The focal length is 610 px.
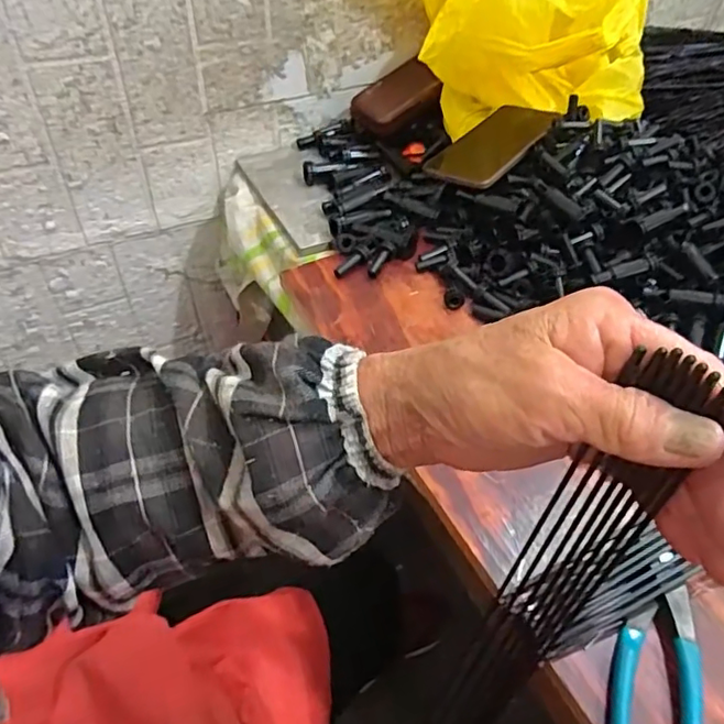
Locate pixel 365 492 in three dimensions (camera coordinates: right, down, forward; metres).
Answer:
(0.003, 0.056, 0.267)

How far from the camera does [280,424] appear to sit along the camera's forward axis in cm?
25.0

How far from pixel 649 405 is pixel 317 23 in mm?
622

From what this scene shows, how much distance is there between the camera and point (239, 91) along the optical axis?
26.89 inches

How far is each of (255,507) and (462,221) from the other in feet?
1.40

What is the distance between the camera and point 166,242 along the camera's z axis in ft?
2.55

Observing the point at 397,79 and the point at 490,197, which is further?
the point at 397,79

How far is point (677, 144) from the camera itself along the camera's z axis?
1.903 ft

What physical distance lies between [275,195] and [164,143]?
0.13m

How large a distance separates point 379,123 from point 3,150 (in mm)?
383

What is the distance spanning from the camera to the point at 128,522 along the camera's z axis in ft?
0.89

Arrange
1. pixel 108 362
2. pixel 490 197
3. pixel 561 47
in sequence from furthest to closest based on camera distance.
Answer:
pixel 490 197
pixel 561 47
pixel 108 362

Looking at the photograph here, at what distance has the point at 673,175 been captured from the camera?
0.56 m

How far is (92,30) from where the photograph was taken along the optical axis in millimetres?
591

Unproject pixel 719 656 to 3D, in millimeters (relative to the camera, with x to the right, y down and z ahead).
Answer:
(207, 170, 341)

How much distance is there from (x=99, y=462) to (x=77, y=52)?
49.1cm

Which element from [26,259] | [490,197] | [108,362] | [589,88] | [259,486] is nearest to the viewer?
[259,486]

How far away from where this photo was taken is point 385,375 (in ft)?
0.82

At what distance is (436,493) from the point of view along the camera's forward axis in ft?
1.35

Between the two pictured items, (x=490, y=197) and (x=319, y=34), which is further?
(x=319, y=34)

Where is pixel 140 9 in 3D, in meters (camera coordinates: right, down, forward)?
(-0.207, -0.333, 0.595)

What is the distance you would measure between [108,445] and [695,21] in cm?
108.7

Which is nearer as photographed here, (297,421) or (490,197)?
(297,421)
